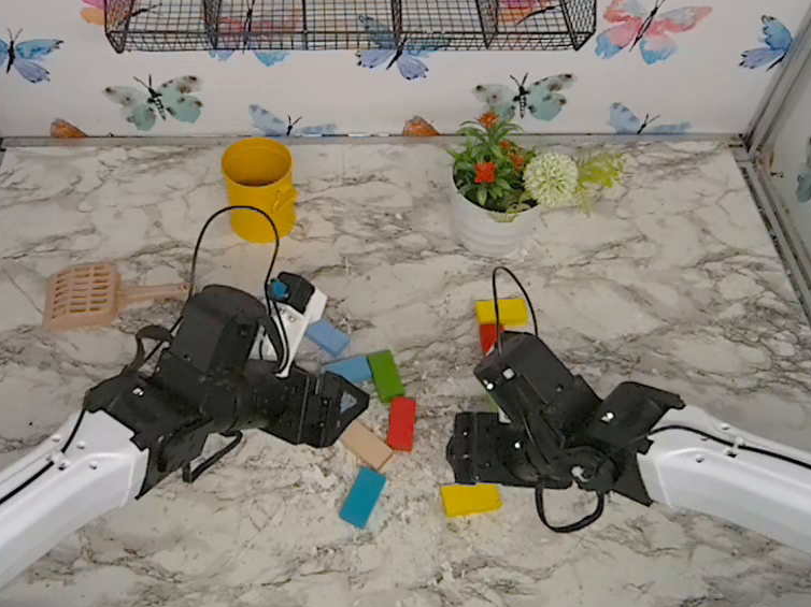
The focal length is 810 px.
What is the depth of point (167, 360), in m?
0.65
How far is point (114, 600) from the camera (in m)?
0.83
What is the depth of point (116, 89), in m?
1.21
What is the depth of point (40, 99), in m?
1.21
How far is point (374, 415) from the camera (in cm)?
95.3
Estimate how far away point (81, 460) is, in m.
0.54
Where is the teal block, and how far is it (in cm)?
(361, 499), 89.0 cm
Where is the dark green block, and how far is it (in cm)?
(387, 385), 97.6 cm
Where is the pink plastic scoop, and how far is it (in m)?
(80, 295), 1.037 m
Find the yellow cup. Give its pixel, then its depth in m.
(261, 181), 1.057 m
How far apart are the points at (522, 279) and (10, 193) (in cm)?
73.5
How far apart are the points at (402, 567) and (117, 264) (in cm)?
53.2
